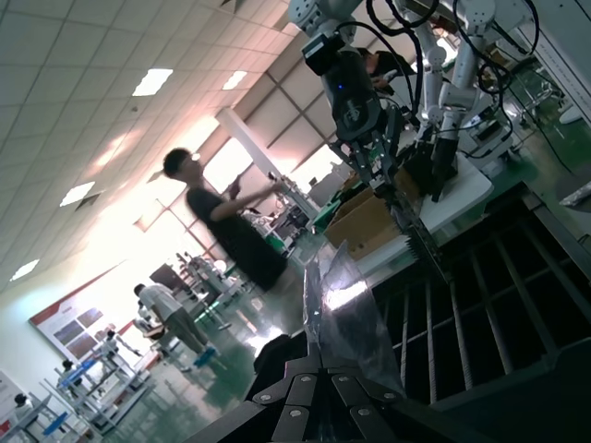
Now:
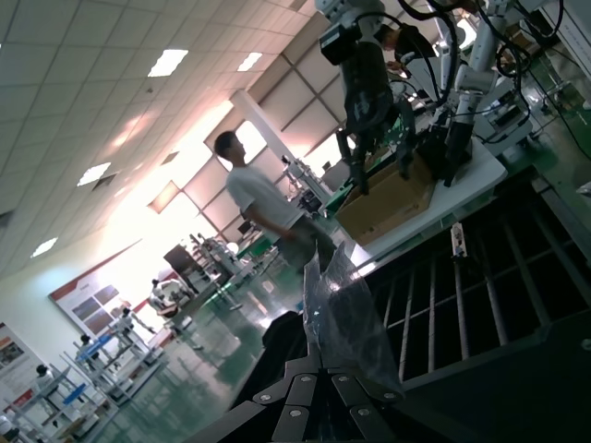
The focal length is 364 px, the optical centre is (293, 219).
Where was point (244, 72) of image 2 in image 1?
[229, 90]
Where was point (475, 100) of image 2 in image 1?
[459, 116]
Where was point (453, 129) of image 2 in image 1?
[439, 145]
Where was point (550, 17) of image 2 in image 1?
[526, 36]
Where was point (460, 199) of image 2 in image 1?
[448, 215]
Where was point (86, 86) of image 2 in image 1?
[69, 105]
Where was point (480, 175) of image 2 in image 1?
[467, 190]
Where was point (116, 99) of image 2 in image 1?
[100, 118]
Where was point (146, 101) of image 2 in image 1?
[131, 120]
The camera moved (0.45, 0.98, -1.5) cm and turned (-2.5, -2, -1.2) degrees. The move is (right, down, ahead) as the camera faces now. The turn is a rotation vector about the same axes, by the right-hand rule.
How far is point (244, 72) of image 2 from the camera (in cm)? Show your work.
Same point in image 1: (229, 90)
Lens distortion: small
Without the rotation = (229, 90) rotated by (2.5, 2, 1.2) degrees = (244, 71)
Parallax in y = 71 − 72 = -1 px, too small to triangulate
Depth ≈ 732.1 cm
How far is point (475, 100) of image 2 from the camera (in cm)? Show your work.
Same point in image 1: (459, 116)
Lens distortion: small
Without the rotation = (459, 116) rotated by (2.5, 2, 1.2) degrees = (479, 100)
Parallax in x = 479 − 475 = 4 px, too small to triangulate
Depth ≈ 117.8 cm
